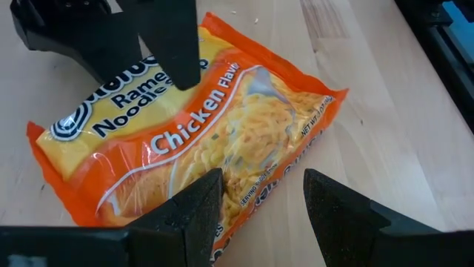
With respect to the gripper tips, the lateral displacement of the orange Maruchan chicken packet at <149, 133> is 5.6 cm left.
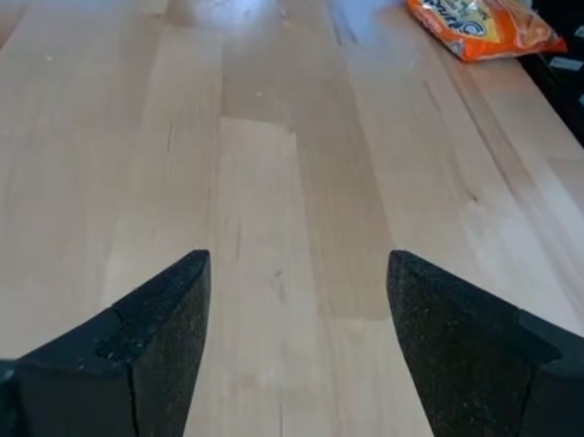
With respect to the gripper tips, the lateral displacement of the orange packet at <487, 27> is 19.9 cm right.
